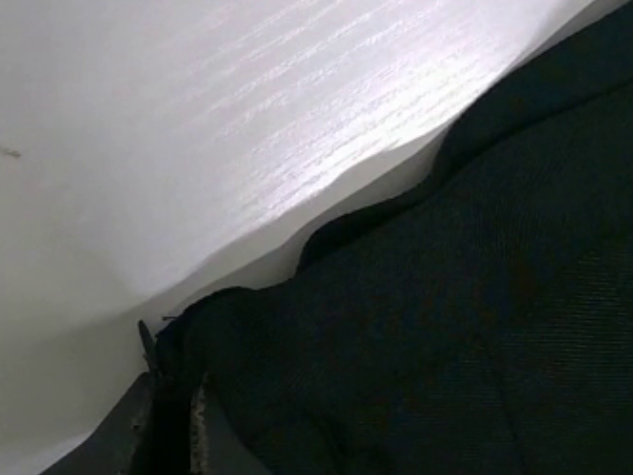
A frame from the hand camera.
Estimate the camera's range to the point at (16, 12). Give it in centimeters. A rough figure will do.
12cm or so.

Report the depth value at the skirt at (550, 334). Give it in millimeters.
About 182mm from the camera.

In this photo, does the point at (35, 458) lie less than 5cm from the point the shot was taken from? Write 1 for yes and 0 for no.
0

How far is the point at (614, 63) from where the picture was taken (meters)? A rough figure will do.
The camera is 0.18m from the point at (614, 63).

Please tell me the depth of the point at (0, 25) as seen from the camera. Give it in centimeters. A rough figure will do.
Approximately 12cm.

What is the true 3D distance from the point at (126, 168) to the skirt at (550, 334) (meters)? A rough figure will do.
0.11m

